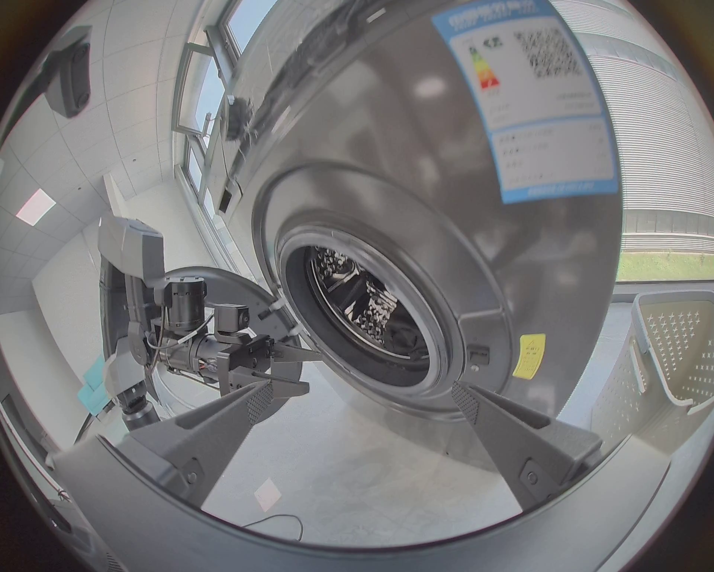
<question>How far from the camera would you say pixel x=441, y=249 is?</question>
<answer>129 millimeters</answer>
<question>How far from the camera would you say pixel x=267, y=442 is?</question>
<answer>603 millimeters</answer>
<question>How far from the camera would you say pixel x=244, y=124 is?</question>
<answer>153 millimeters</answer>
